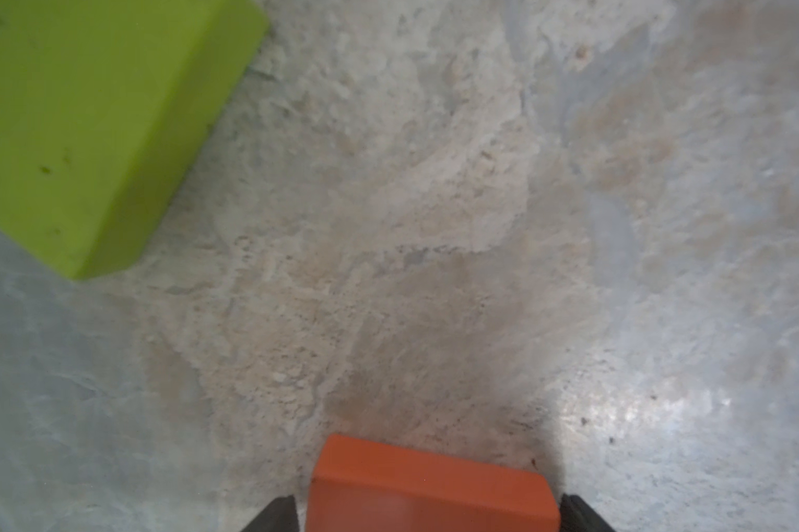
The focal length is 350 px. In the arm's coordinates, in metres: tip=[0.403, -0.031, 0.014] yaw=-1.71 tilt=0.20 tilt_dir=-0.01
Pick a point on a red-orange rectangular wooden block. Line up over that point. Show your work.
Red-orange rectangular wooden block: at (427, 521)
Spot straight below the gripper: (425, 516)
Error right in the picture ≈ 0.001 m
Error up in the picture ≈ 0.008 m
Picture right, in the arm's axes = (cos(yaw), sin(yaw)) = (cos(-1.71), sin(-1.71)) = (-0.139, -0.990)
Picture up, in the arm's axes = (-sin(yaw), cos(yaw)) = (0.990, -0.139)
Move = error right * picture right + error up * picture up = 0.001 * (-0.139, -0.990) + 0.008 * (0.990, -0.139) = (0.008, -0.002) m
Target = tip + move = (0.403, -0.031) + (0.008, -0.002) = (0.411, -0.033) m
Distance to move = sqrt(0.008^2 + (-0.002)^2) = 0.008 m
Lined up already (within 0.02 m)? 0.008 < 0.02, so yes
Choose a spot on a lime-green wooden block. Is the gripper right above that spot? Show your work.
Lime-green wooden block: at (80, 117)
Spot straight below the gripper: (425, 516)
Error right in the picture ≈ -0.060 m
Error up in the picture ≈ 0.089 m
Picture right, in the arm's axes = (cos(yaw), sin(yaw)) = (cos(-1.71), sin(-1.71)) = (-0.139, -0.990)
Picture up, in the arm's axes = (-sin(yaw), cos(yaw)) = (0.990, -0.139)
Move = error right * picture right + error up * picture up = -0.060 * (-0.139, -0.990) + 0.089 * (0.990, -0.139) = (0.096, 0.047) m
Target = tip + move = (0.403, -0.031) + (0.096, 0.047) = (0.499, 0.016) m
Distance to move = sqrt(0.096^2 + 0.047^2) = 0.107 m
Lined up (within 0.02 m)? 0.107 >= 0.02, so no
